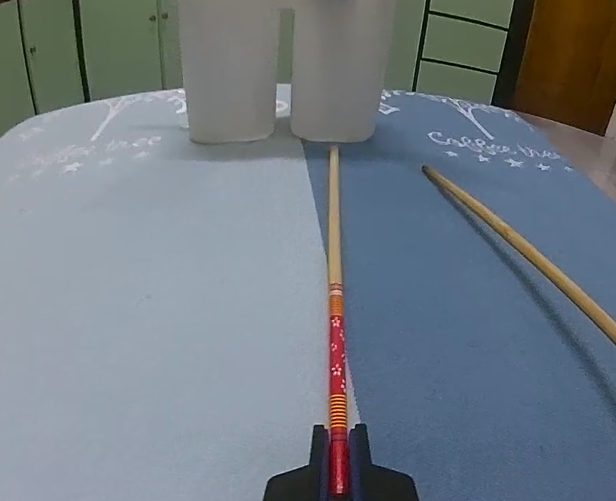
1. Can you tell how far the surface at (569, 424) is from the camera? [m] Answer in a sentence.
The surface at (569, 424) sits 0.128 meters from the camera.
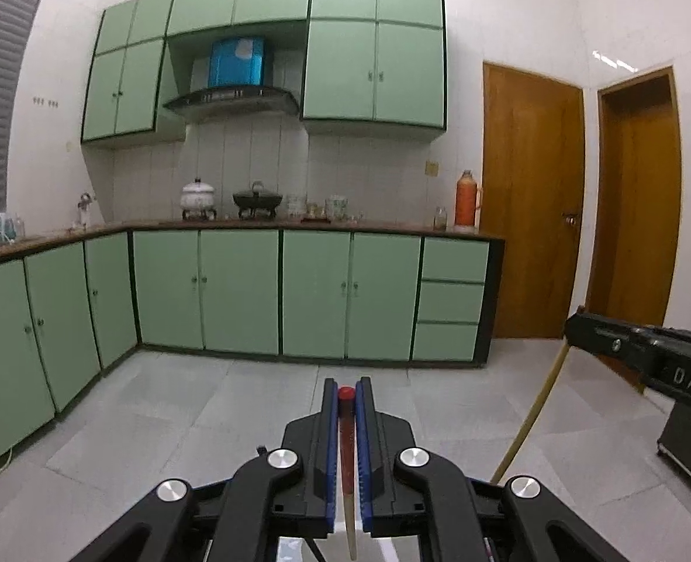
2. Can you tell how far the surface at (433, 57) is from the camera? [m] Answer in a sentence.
The surface at (433, 57) sits 1.682 meters from the camera.
